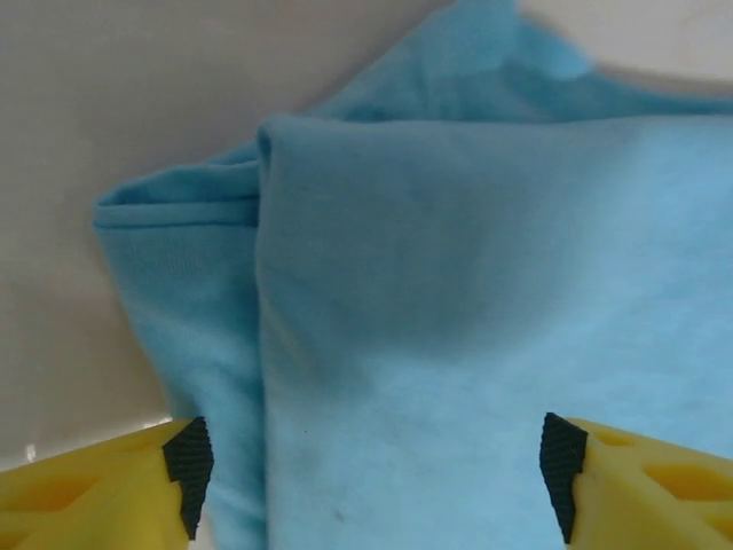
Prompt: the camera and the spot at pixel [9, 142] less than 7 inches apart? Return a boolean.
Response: true

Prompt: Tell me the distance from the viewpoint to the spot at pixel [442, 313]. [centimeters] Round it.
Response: 11 centimeters

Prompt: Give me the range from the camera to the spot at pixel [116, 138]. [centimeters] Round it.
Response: 8 centimeters

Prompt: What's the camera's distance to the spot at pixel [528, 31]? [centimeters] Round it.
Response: 10 centimeters

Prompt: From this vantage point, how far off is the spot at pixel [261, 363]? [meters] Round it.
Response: 0.10 meters

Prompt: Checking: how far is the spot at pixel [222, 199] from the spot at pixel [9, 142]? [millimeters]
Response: 35 millimeters

